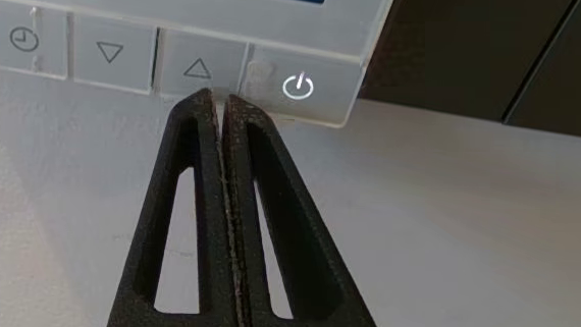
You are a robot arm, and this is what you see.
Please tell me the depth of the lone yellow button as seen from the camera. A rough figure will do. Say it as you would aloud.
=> Not found
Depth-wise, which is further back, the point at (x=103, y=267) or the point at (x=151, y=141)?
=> The point at (x=103, y=267)
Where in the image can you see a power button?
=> (x=299, y=86)
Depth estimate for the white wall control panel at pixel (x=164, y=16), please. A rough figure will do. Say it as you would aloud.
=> Four inches
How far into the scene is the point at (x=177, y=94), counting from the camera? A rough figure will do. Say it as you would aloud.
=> Five inches
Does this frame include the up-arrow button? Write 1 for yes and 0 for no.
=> 1
